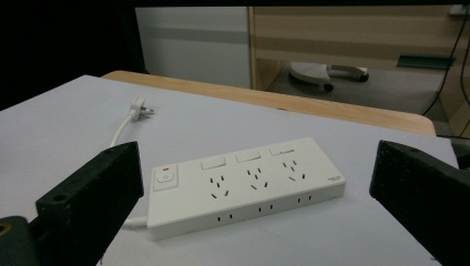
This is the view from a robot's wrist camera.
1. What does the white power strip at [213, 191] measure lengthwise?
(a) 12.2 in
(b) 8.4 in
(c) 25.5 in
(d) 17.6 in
b
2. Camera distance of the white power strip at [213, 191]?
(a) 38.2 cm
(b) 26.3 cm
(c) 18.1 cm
b
